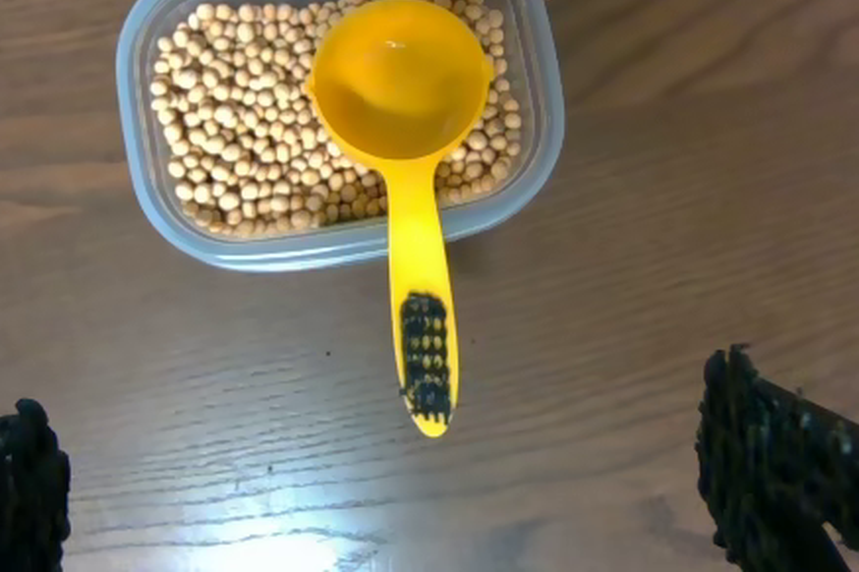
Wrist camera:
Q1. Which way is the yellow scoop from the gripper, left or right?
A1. That's right.

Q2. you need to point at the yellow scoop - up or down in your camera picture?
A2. Up from the camera's view.

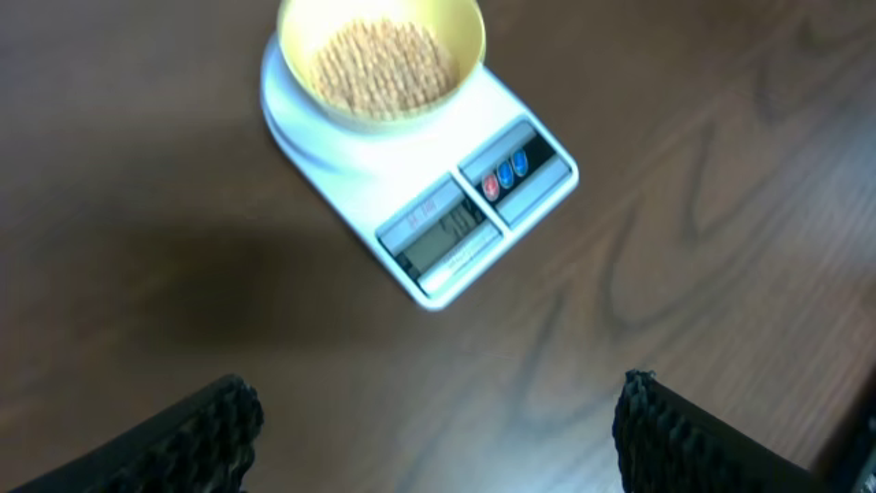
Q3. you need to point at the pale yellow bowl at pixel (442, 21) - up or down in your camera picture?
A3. Up from the camera's view.

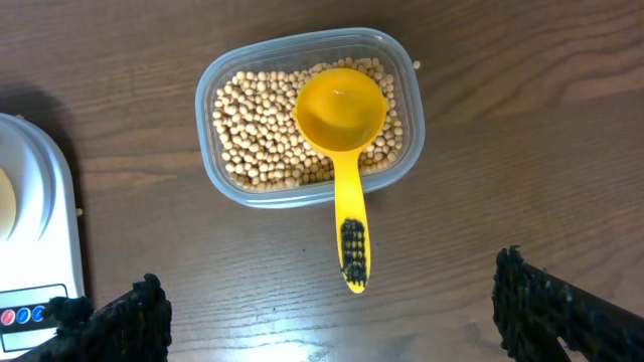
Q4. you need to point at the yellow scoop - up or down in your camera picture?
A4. Up from the camera's view.

